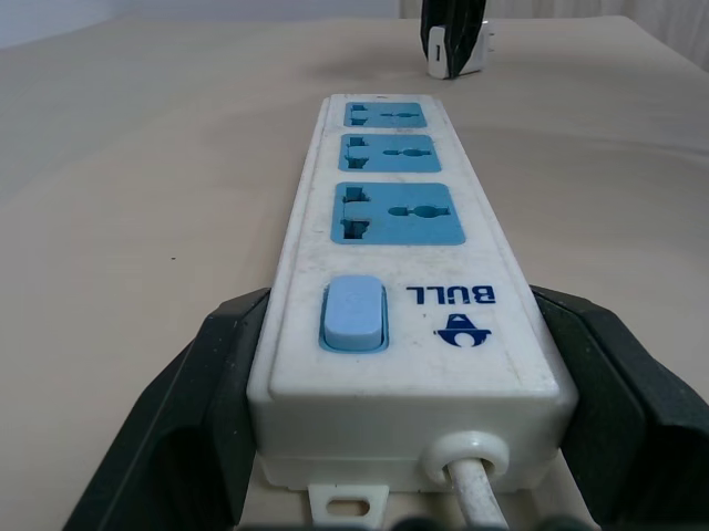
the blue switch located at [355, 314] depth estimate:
3 in
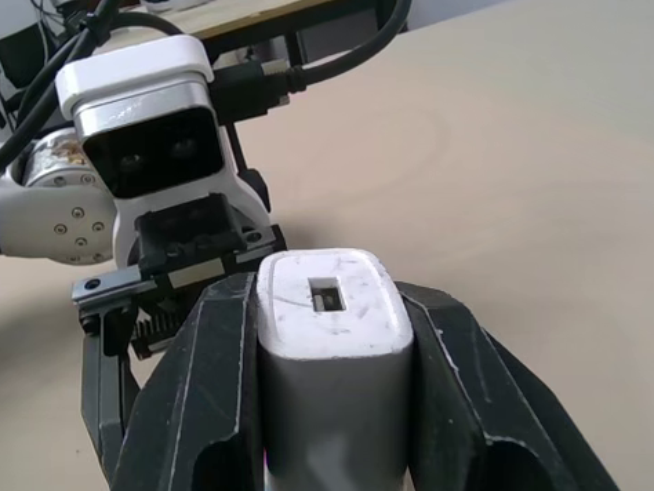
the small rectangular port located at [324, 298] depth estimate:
3 in
